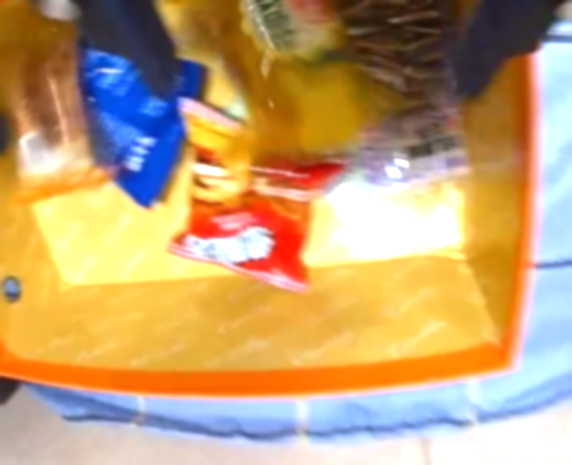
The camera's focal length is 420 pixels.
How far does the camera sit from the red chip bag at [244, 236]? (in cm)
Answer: 24.8 cm
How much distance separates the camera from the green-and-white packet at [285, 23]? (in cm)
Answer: 20.9 cm
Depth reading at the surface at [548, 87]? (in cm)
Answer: 21.0 cm
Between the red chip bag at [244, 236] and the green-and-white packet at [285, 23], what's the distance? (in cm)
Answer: 12.3 cm
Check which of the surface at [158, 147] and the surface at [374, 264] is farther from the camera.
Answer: the surface at [374, 264]
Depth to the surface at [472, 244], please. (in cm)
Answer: 23.7 cm
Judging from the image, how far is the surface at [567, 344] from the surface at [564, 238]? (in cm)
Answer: 10.9 cm
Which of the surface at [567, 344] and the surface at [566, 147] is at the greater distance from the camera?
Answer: the surface at [567, 344]
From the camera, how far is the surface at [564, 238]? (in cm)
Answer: 25.5 cm
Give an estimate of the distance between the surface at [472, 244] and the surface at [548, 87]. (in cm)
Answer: 10.9 cm
